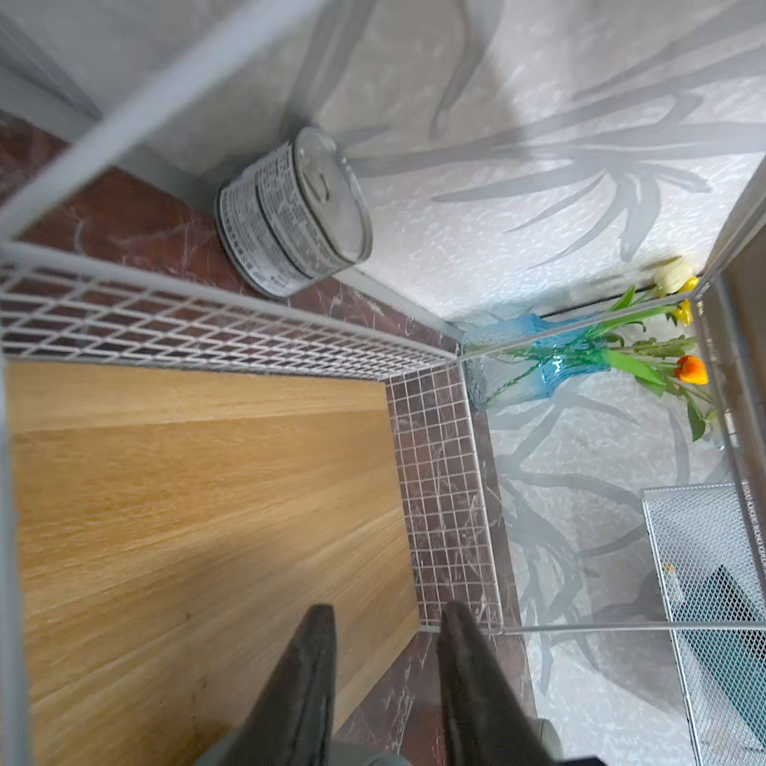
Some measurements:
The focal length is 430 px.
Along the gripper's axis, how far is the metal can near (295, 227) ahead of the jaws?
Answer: Around 17.9 centimetres to go.
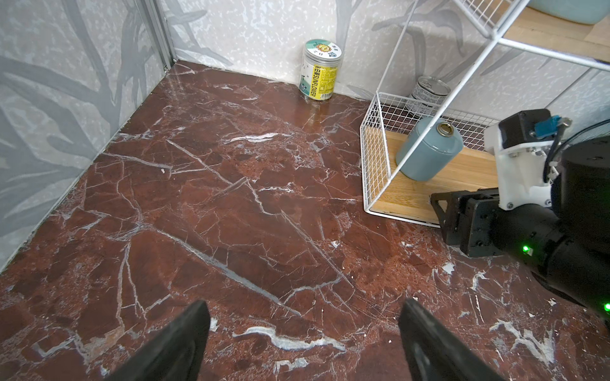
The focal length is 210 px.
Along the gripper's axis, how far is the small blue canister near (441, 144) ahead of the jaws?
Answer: Around 25.1 centimetres to go.
